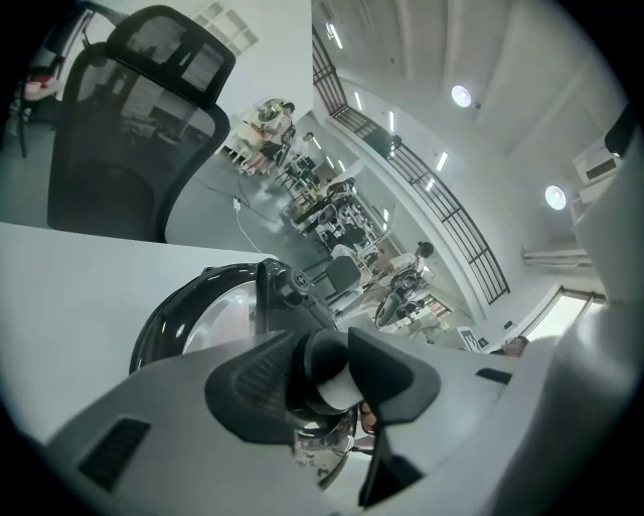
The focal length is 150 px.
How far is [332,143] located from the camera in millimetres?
4679

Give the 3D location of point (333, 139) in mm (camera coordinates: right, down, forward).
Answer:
(470, -4071, 4622)

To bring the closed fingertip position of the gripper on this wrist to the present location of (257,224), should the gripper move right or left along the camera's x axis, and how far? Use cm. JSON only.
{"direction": "left", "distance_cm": 96.2}

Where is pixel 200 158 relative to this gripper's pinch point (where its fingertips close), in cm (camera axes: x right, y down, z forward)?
(-37.8, -35.2, 24.4)

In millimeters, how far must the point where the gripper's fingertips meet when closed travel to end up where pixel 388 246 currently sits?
5021

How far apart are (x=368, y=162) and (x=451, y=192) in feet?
8.806

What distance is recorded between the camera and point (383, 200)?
4513 mm

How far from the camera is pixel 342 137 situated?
4.443 meters

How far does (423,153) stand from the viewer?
4024mm

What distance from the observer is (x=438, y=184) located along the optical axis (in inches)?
147.05

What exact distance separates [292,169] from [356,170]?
2109 mm

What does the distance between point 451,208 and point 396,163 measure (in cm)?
213.3

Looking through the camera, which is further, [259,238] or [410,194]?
[410,194]

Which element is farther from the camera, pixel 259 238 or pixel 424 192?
pixel 424 192

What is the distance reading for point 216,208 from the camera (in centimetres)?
163.0

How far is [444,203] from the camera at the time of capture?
12.088 feet

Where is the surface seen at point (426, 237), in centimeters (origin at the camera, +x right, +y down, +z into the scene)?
(303.6, -50.7, 385.5)

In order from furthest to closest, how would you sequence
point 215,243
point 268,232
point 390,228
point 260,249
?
point 390,228 → point 268,232 → point 260,249 → point 215,243

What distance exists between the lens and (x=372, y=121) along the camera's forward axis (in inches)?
168.48

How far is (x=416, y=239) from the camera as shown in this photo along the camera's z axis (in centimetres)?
432.3

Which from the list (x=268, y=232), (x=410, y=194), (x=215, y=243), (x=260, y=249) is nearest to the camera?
(x=215, y=243)

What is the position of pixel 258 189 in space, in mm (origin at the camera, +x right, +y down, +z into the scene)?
(-1290, -1352, 2905)

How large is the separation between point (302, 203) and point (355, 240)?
1841 mm

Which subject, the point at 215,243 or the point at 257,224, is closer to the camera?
the point at 215,243

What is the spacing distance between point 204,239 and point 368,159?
15.844ft

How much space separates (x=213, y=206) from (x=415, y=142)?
241.65 inches
